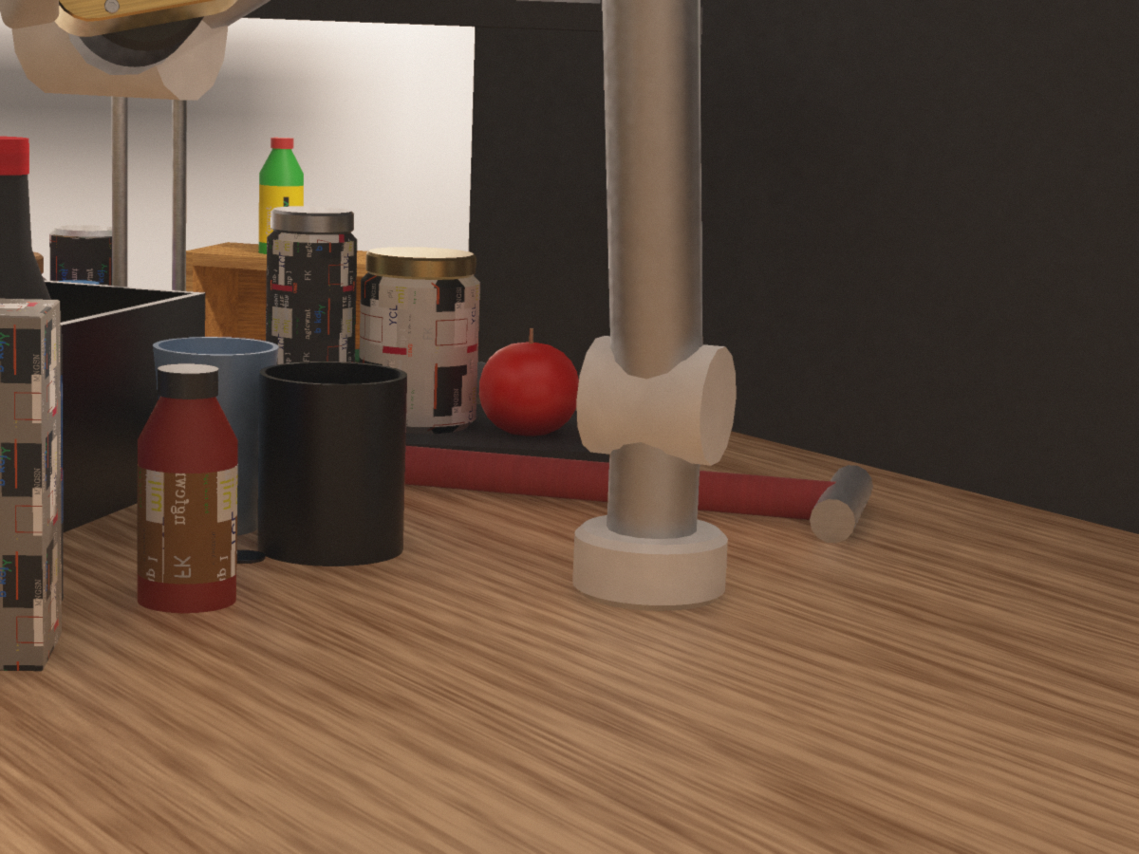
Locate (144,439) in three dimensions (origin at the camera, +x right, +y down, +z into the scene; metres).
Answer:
(-0.211, 0.006, 1.050)

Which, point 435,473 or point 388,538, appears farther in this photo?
point 435,473

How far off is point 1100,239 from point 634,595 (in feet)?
1.40

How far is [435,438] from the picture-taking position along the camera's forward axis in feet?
4.74

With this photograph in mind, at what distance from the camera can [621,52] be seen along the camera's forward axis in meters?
1.03

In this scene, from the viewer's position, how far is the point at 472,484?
1353mm

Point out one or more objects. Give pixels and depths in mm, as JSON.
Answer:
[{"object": "coin", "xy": [250, 556], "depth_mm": 1165}, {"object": "mug", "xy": [331, 463], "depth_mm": 1148}]

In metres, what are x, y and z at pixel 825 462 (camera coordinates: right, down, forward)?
(0.181, 0.025, 1.503)

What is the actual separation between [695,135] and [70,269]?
68.9 centimetres

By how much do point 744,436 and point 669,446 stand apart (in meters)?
0.51

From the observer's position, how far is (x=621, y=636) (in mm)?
1045

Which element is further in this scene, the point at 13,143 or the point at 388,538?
the point at 388,538

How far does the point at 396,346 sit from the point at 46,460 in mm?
511

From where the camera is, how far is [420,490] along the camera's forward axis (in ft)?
4.47

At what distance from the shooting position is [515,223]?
5.947 feet

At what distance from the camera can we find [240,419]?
1.20 metres

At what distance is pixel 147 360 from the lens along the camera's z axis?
4.230 feet

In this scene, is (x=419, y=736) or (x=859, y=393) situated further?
(x=859, y=393)
